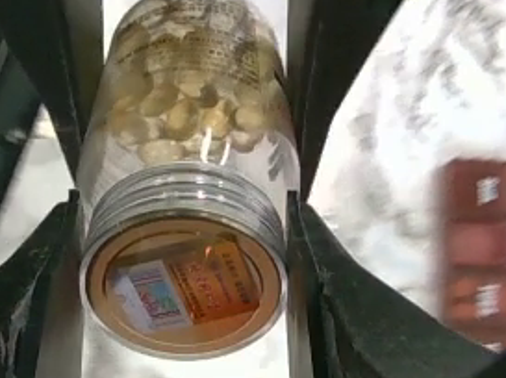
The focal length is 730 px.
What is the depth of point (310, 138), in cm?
17.5
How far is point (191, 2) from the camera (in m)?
0.19
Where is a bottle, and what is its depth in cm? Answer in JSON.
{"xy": [188, 165], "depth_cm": 14.1}
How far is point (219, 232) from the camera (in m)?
0.13
